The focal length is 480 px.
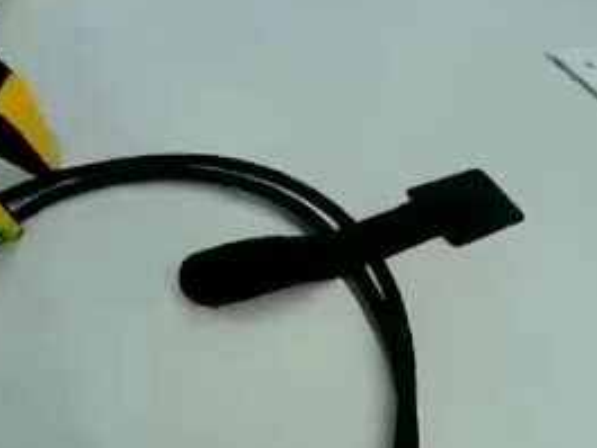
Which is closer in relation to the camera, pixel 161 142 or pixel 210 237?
pixel 210 237

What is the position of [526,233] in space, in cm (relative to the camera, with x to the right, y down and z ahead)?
(9.6, 0.1, 18.7)

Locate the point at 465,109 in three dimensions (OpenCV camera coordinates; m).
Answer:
(0.088, -0.066, 0.245)

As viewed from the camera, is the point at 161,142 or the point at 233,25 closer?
the point at 161,142

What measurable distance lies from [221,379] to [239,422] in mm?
15

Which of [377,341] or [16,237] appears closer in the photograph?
[377,341]

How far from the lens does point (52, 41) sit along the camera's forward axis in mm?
292

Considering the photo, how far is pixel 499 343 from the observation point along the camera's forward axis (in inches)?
5.93

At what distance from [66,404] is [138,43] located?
229mm

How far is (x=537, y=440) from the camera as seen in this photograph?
0.127 meters

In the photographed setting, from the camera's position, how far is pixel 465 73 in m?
0.274

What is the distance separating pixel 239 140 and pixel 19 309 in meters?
0.117

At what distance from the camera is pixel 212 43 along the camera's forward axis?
0.277 meters

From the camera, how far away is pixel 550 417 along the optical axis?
0.132 meters

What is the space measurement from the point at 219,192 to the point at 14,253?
3.50 inches

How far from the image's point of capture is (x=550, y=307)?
162 millimetres

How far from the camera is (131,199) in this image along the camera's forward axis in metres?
0.188

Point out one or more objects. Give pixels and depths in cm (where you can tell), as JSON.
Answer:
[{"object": "cable", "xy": [406, 413]}, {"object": "Velcro strap", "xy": [341, 239], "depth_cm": 17.1}]
